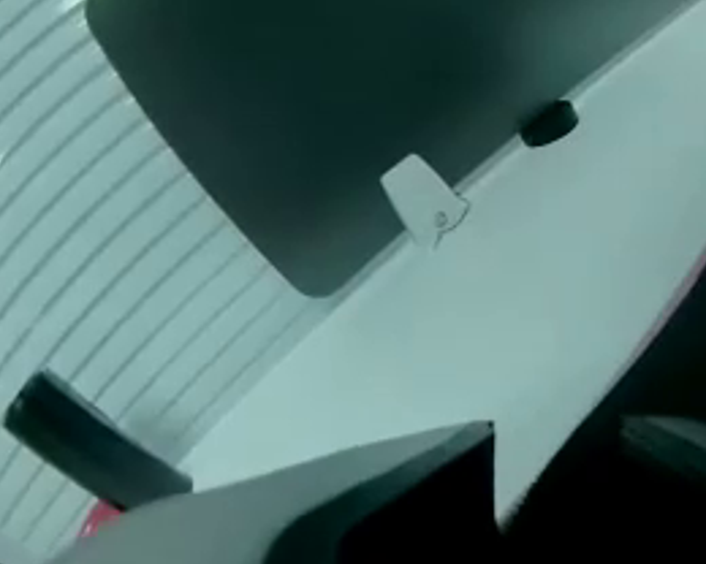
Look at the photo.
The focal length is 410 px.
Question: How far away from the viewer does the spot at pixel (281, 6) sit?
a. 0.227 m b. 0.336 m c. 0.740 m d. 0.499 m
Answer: a.

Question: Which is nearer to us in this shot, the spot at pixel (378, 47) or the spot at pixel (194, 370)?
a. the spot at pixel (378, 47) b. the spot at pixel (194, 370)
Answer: a.

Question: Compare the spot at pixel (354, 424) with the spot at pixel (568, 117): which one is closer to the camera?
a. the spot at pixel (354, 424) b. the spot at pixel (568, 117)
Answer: a.

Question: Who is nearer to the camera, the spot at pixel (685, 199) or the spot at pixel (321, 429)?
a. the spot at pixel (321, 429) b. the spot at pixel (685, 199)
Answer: b.

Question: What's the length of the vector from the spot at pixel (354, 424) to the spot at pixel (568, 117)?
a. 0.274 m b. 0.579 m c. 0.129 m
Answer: a.

